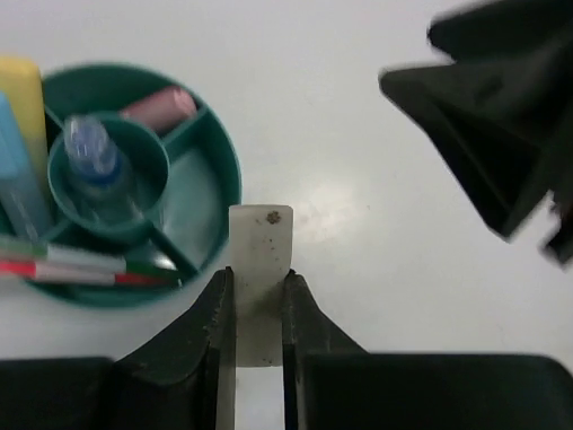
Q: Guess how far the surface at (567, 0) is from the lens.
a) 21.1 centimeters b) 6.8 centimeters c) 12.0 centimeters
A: c) 12.0 centimeters
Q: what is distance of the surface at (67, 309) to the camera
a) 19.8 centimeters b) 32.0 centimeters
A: b) 32.0 centimeters
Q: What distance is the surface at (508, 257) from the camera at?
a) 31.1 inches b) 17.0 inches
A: b) 17.0 inches
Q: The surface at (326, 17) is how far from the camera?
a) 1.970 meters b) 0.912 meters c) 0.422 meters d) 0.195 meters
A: c) 0.422 meters
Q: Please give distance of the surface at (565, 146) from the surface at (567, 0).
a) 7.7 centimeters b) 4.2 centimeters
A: b) 4.2 centimeters
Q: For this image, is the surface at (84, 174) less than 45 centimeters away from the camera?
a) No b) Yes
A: b) Yes
